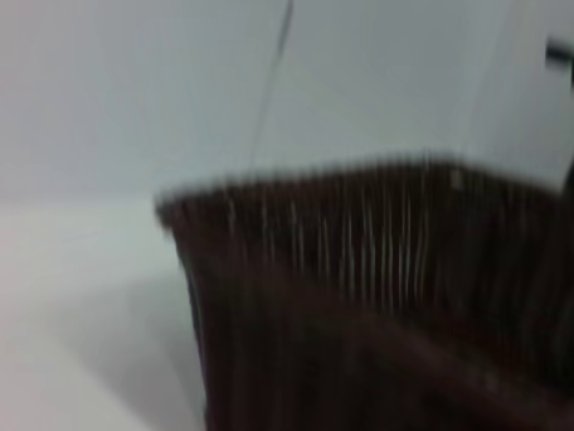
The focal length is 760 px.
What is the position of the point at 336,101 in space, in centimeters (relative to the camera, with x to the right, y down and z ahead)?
(4.8, -10.9, 73.2)

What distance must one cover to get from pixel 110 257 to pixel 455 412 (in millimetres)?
321

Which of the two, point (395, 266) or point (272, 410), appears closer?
point (272, 410)

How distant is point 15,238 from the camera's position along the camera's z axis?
0.52 meters

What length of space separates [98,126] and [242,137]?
14.3 cm

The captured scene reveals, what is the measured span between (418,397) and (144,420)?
166 millimetres

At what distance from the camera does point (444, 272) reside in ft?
1.97

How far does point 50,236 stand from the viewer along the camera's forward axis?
0.54 meters

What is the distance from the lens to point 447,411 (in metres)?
0.28

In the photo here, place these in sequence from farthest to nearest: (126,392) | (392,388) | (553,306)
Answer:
1. (553,306)
2. (126,392)
3. (392,388)

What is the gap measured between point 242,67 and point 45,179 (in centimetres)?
18.2

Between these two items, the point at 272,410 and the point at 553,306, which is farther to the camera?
the point at 553,306

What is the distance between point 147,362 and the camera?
1.440ft

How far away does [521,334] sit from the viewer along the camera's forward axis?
57.6 cm

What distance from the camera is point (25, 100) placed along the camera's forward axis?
51.9 centimetres

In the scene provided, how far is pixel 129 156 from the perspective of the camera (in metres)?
0.60

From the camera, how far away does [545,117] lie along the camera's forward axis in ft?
3.49

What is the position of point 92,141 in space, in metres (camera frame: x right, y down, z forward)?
(-0.144, -0.055, 0.569)

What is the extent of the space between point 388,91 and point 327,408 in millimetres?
515

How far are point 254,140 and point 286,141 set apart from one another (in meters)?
0.04

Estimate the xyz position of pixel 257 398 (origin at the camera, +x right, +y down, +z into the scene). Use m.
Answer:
(-0.013, 0.083, 0.349)

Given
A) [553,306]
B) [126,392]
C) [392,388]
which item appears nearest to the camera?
[392,388]

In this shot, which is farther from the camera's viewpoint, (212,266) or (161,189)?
(161,189)
